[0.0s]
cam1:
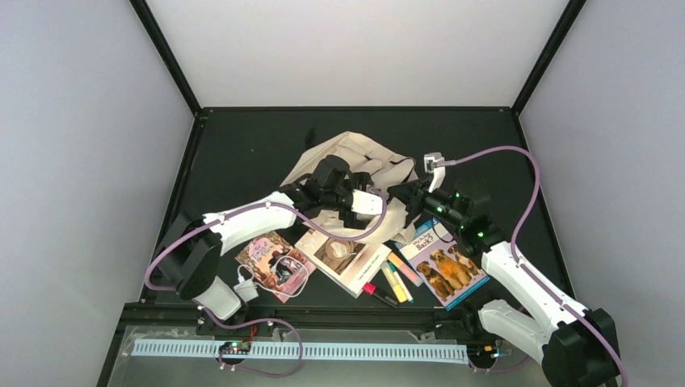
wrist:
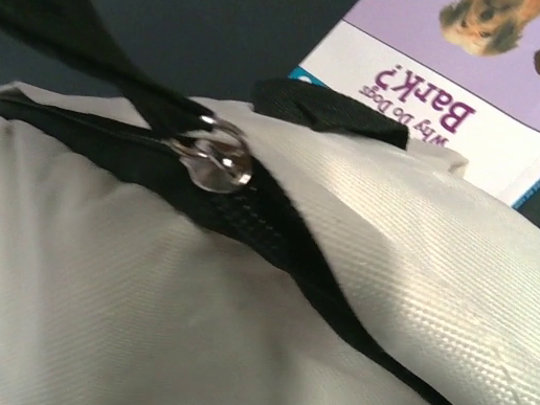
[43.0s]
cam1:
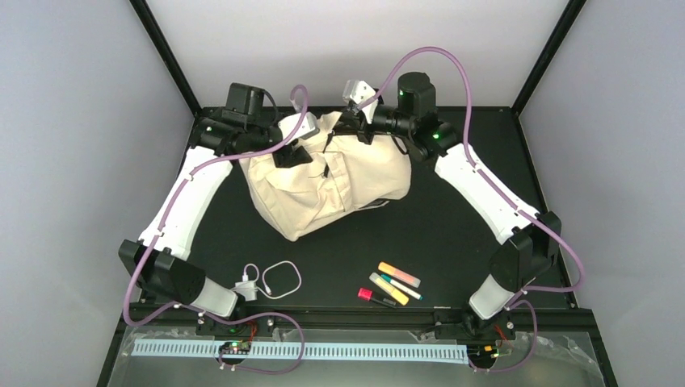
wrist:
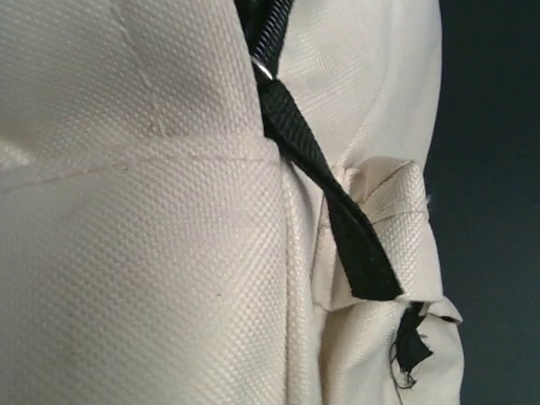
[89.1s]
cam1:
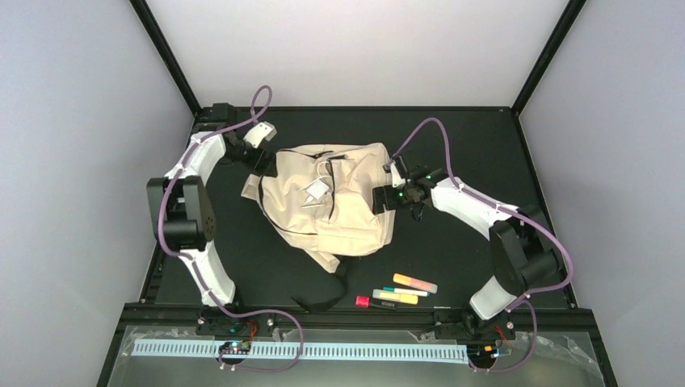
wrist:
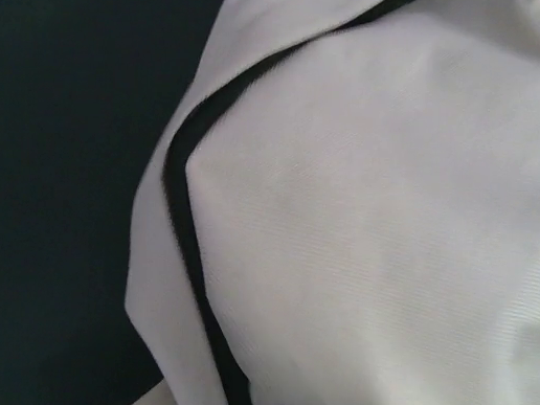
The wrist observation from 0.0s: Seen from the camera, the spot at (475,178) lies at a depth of 23.3 cm.
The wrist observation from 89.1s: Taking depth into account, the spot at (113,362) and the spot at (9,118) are 11.7 cm apart.
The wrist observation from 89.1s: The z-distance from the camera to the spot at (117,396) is 19.0 cm.
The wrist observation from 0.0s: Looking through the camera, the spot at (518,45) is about 24.5 cm away.
